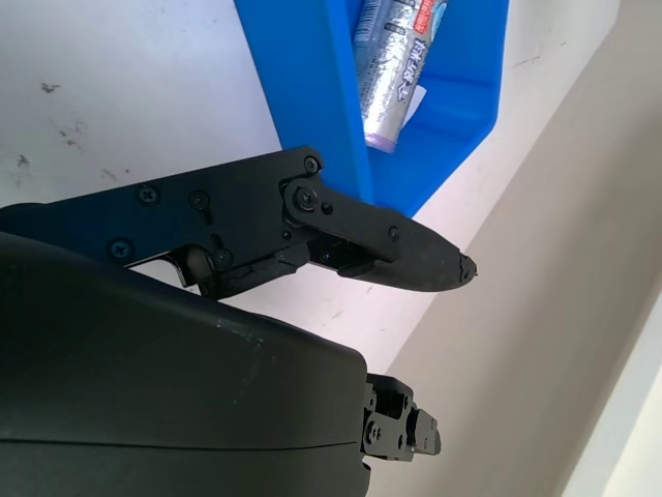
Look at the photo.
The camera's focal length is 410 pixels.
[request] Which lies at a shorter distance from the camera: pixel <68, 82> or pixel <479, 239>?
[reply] Pixel <68, 82> sits closer.
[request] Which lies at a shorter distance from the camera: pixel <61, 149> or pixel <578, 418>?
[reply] Pixel <61, 149> sits closer.
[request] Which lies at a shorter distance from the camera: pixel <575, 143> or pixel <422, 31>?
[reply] Pixel <422, 31> sits closer.
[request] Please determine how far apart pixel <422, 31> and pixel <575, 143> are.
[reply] Estimated: 43.6 cm.
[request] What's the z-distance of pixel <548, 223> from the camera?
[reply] It's about 55.6 cm away.
